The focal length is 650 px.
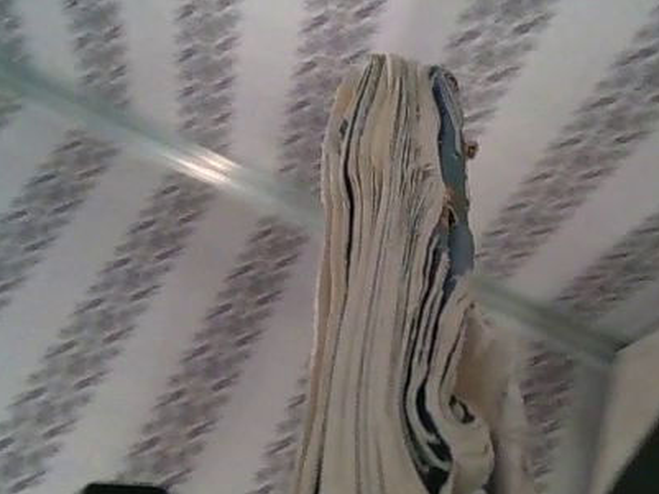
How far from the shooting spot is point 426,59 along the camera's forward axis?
2.024ft

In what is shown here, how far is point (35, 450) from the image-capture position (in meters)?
0.689

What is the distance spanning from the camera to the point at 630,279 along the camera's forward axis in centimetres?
74.1

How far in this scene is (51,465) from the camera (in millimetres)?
686

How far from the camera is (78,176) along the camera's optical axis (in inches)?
33.14

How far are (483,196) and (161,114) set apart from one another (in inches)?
16.42

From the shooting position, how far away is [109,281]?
2.585 feet

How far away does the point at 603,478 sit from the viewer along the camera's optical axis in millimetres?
704

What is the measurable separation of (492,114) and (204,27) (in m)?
0.311

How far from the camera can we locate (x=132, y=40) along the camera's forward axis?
759 mm

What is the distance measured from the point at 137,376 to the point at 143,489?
474mm

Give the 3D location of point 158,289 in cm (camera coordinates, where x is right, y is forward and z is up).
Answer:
(-20.3, 79.5, -5.2)

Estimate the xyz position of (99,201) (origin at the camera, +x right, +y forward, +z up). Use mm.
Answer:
(-283, 833, 55)

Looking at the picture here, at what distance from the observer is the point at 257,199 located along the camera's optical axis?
34.34 inches

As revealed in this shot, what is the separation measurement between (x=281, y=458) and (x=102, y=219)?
0.365 metres

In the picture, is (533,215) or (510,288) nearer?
(533,215)

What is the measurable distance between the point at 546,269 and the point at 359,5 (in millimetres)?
398

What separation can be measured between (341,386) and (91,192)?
0.825m

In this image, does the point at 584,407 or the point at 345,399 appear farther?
the point at 584,407

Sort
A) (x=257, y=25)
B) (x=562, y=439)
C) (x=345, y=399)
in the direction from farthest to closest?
(x=562, y=439) → (x=257, y=25) → (x=345, y=399)

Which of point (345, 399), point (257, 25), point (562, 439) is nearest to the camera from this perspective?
point (345, 399)

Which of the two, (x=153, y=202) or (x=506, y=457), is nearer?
(x=506, y=457)

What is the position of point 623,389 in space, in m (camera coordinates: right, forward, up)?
(0.363, 0.757, -0.176)
